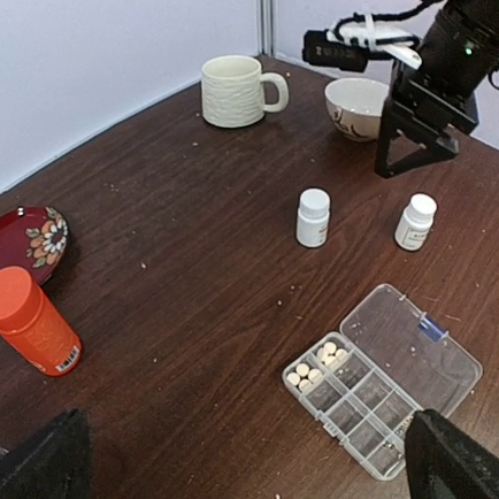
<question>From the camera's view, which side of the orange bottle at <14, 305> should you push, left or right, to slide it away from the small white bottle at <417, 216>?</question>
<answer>right</answer>
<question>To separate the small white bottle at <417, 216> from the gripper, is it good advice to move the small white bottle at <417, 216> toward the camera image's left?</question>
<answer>no</answer>
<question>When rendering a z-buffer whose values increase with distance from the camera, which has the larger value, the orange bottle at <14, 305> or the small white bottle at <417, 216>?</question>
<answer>the small white bottle</answer>
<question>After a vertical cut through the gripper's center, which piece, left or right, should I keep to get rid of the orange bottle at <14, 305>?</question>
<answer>right</answer>
